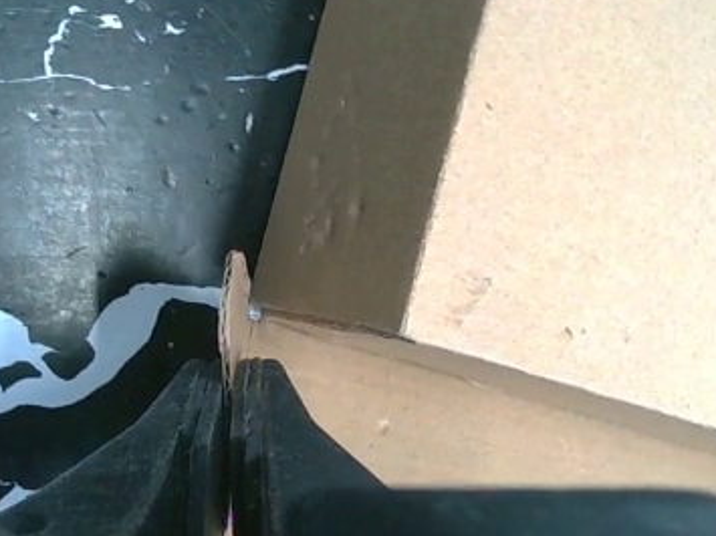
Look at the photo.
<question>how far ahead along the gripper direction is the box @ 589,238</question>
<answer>1.0 cm.</answer>
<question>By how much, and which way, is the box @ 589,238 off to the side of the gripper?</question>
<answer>Right: 6.3 cm.</answer>
